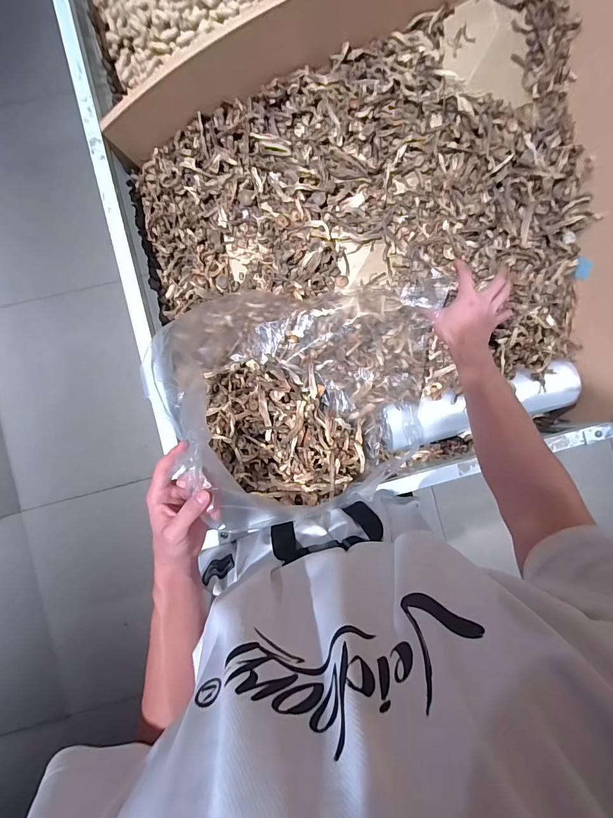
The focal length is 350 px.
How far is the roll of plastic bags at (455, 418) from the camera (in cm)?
62.8
